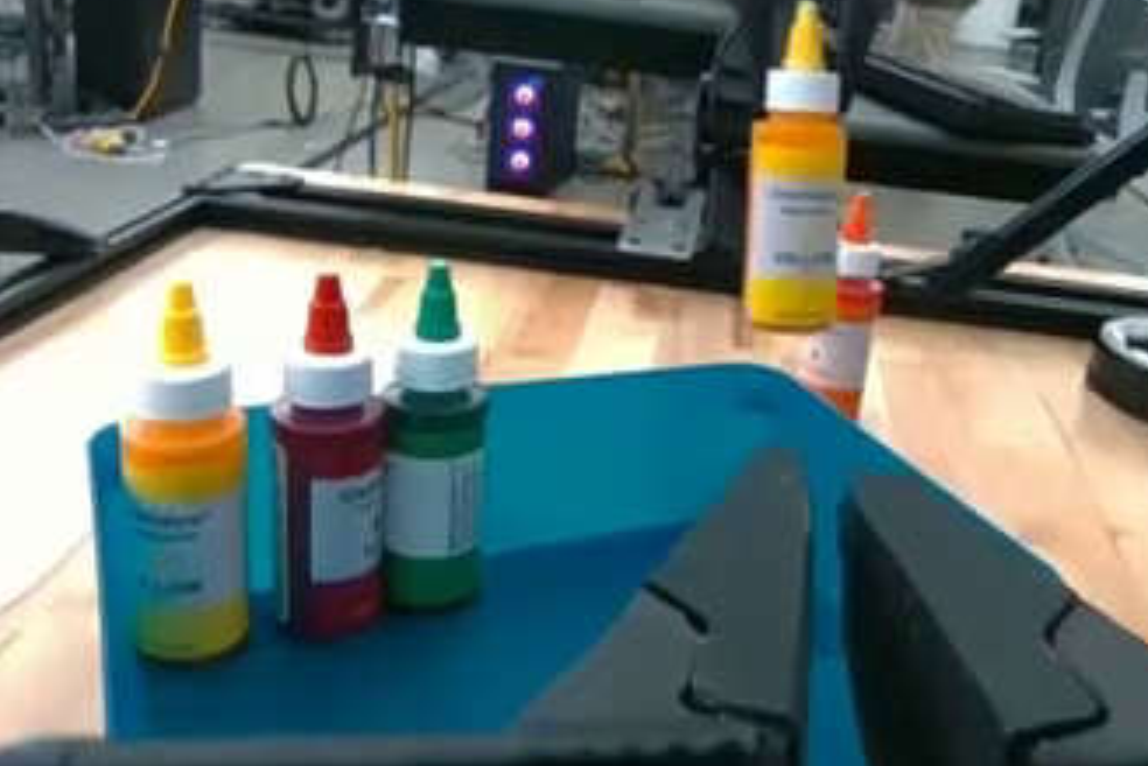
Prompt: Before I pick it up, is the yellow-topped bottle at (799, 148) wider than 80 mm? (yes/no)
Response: No.

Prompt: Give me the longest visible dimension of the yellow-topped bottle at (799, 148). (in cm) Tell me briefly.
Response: The physical length of the yellow-topped bottle at (799, 148) comes to roughly 12.1 cm.

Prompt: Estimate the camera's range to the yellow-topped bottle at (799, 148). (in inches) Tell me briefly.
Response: The yellow-topped bottle at (799, 148) sits 15.8 in from the camera.

